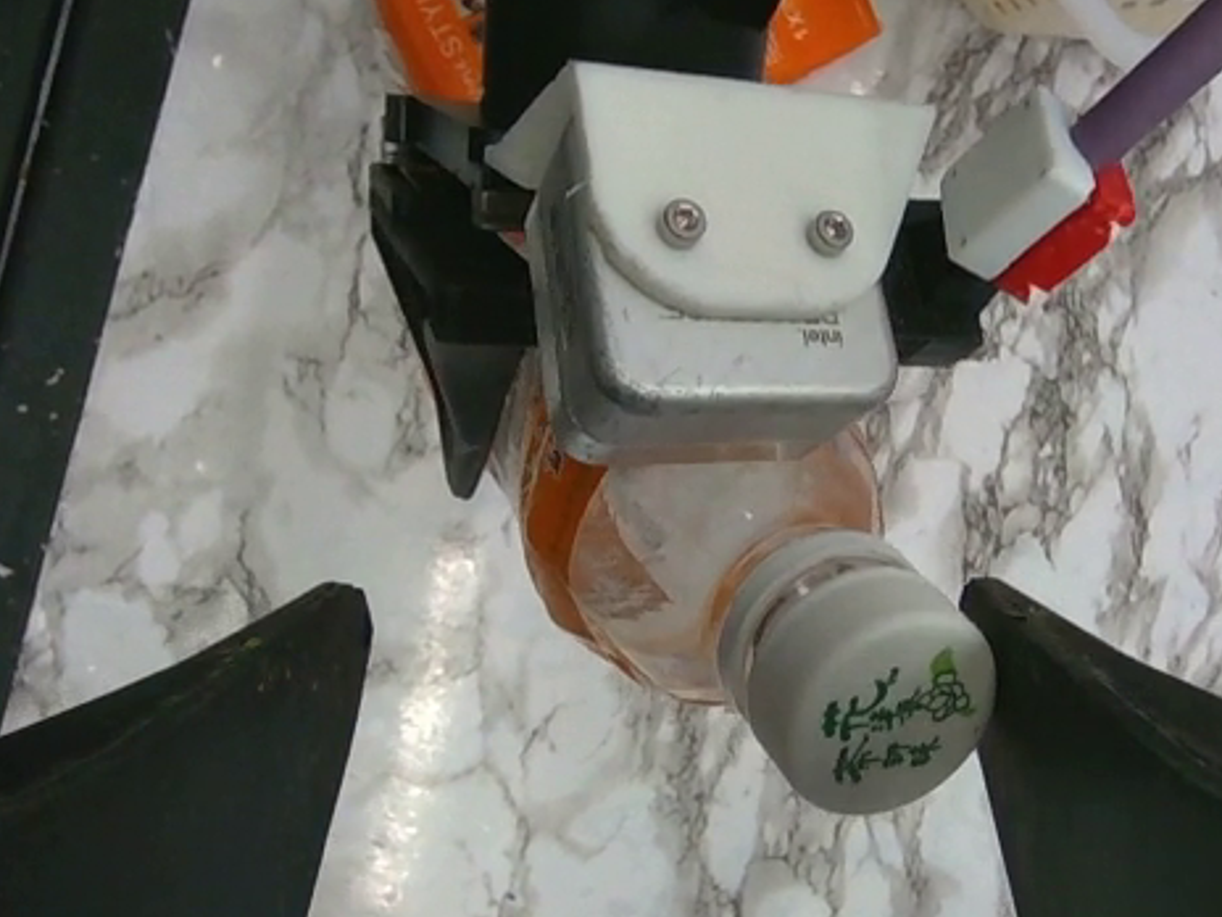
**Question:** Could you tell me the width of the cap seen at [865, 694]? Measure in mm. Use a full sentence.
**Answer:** The breadth of the cap seen at [865, 694] is about 36 mm.

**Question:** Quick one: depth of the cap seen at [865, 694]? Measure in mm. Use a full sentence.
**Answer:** The cap seen at [865, 694] lies at roughly 123 mm from the camera.

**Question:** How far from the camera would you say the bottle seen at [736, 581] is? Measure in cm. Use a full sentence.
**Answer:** Seen from the camera, the bottle seen at [736, 581] lies at a depth of 14.1 cm.

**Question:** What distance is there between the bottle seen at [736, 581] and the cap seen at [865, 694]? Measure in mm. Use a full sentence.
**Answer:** Measured point to point, the bottle seen at [736, 581] and the cap seen at [865, 694] are 26 mm apart.

